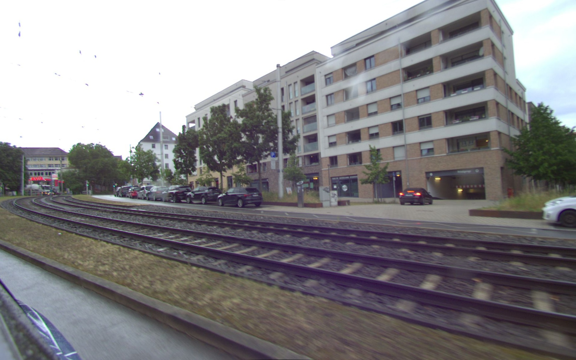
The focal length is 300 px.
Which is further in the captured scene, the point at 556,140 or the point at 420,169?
the point at 420,169

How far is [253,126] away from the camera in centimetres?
2314

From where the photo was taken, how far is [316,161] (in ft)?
154

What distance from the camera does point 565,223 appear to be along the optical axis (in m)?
10.2

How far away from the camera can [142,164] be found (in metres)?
55.1

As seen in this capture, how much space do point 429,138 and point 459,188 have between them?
486 inches

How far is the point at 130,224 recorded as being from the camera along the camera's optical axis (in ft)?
37.2

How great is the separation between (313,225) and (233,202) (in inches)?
477

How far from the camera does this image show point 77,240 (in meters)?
7.48

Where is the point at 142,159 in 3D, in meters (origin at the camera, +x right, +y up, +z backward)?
(-25.05, 3.42, -52.97)

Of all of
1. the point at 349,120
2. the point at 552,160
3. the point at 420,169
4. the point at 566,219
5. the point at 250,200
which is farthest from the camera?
the point at 349,120

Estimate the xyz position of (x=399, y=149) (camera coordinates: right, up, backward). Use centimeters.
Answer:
(1357, 331, -3501)

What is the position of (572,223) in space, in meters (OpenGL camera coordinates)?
(9.82, -1.45, -10.16)

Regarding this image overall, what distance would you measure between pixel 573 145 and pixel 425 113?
12515 mm

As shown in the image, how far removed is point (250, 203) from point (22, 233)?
13.3m

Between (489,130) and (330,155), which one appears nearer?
(489,130)

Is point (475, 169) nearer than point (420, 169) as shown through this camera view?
Yes

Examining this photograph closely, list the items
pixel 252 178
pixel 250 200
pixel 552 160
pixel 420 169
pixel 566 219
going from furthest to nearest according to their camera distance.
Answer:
pixel 252 178 > pixel 420 169 > pixel 552 160 > pixel 250 200 > pixel 566 219

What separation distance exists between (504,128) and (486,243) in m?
29.6

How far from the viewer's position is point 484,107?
100 ft

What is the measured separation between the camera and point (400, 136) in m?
34.7

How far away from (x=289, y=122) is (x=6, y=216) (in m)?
18.4

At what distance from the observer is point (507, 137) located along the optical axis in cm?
3091
